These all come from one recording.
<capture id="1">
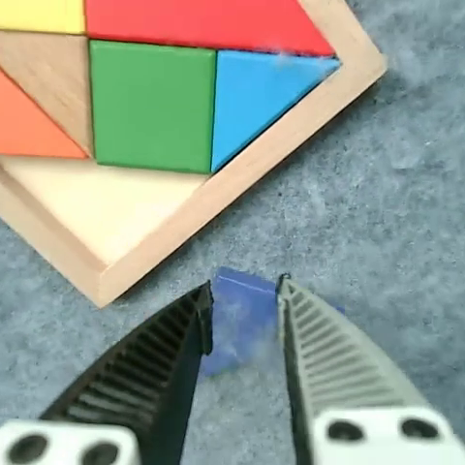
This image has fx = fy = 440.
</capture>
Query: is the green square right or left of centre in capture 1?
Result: left
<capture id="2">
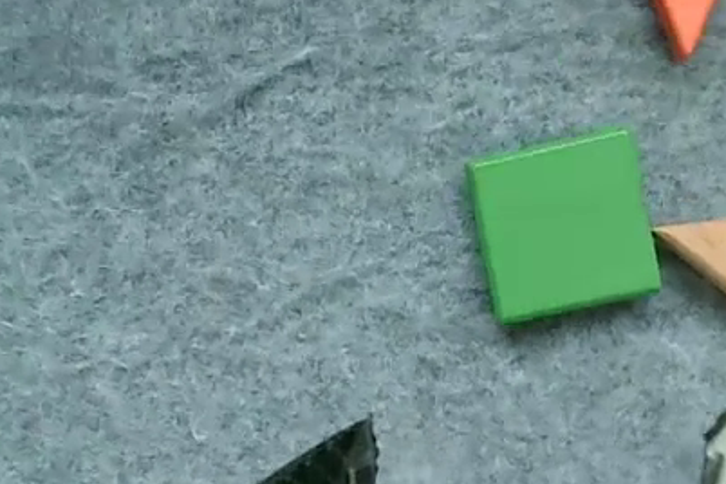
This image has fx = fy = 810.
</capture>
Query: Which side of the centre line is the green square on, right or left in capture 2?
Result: right
